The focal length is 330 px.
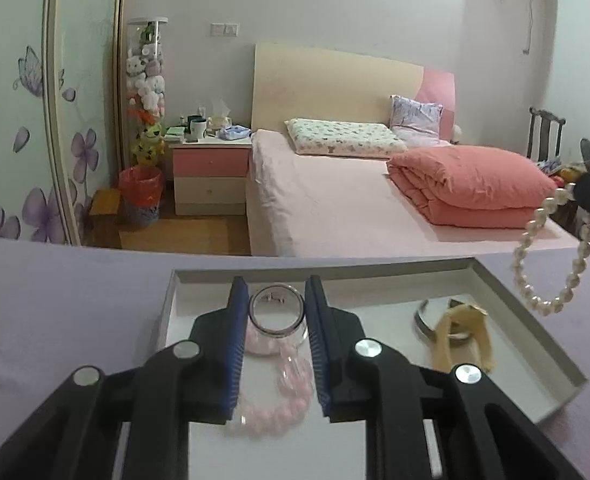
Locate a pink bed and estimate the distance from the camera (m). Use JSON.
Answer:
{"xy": [360, 199], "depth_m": 1.310}

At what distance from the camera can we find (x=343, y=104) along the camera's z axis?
202.1 cm

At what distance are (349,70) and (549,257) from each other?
187.3 centimetres

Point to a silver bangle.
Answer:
(277, 312)

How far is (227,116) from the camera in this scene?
2005 millimetres

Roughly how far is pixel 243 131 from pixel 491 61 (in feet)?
6.911

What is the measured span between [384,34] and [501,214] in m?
1.495

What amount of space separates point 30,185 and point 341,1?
6.728 ft

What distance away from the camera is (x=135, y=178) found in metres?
1.746

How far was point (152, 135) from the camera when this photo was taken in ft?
5.797

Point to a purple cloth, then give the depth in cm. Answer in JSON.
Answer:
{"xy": [25, 318], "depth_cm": 22.9}

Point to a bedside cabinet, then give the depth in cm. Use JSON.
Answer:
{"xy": [211, 172], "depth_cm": 182.8}

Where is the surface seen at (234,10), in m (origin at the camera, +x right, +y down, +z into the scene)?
(-0.363, -1.408, 1.665)

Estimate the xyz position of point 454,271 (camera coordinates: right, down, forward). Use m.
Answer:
(0.182, 0.039, 0.349)

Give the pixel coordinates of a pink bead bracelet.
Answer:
[279, 399]

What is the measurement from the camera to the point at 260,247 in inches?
51.15

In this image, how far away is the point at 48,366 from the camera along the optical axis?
0.196m

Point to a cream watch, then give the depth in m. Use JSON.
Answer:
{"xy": [462, 337], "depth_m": 0.265}

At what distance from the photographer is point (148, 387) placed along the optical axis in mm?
61

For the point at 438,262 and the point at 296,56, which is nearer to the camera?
the point at 438,262

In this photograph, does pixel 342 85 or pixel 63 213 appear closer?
pixel 63 213

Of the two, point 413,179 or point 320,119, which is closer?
point 413,179

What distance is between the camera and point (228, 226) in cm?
188.2
